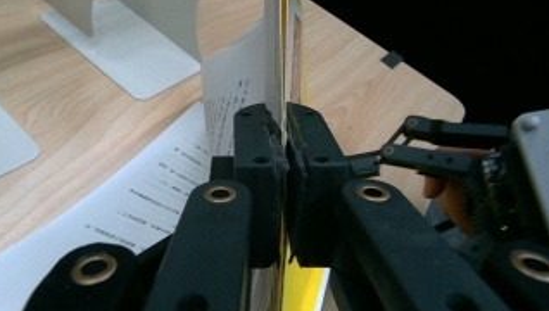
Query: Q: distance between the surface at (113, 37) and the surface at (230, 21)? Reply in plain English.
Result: The estimated distance from the surface at (230, 21) to the surface at (113, 37) is 14.4 centimeters.
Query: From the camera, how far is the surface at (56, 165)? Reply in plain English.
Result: The surface at (56, 165) lies at roughly 24.1 centimeters from the camera.
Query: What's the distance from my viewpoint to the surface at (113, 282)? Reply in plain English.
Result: From the lens, the surface at (113, 282) is about 5.6 centimeters away.
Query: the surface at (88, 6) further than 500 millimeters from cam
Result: No.
